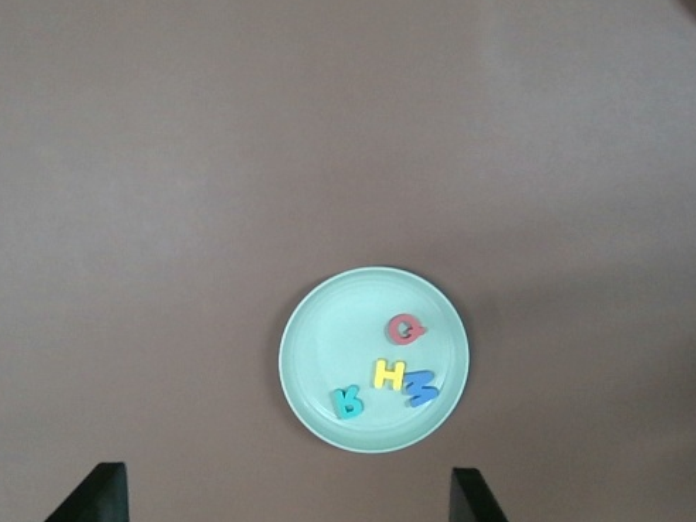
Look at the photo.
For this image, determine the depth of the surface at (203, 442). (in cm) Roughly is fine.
59 centimetres
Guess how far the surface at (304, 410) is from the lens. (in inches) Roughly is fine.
23 inches
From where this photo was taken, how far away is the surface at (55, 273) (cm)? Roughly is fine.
56 centimetres
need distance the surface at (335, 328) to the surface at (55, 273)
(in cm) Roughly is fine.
30 centimetres
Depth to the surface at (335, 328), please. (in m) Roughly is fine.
0.59 metres
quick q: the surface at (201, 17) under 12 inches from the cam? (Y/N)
N
